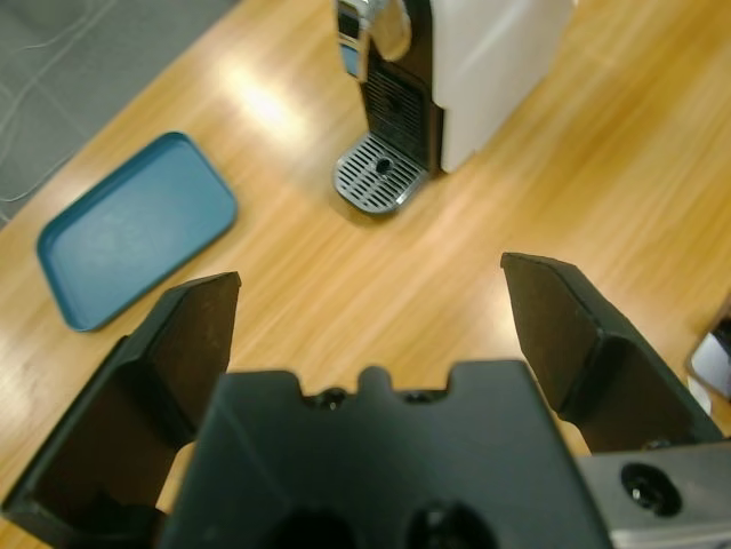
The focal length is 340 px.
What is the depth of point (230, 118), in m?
0.430
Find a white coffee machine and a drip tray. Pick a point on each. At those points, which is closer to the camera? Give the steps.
White coffee machine: at (442, 69), depth ~ 23.1 cm
Drip tray: at (377, 177), depth ~ 35.1 cm
Depths: 23.1 < 35.1
Closer to the camera: white coffee machine
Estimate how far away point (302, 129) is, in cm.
41.0
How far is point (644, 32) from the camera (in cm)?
38.0
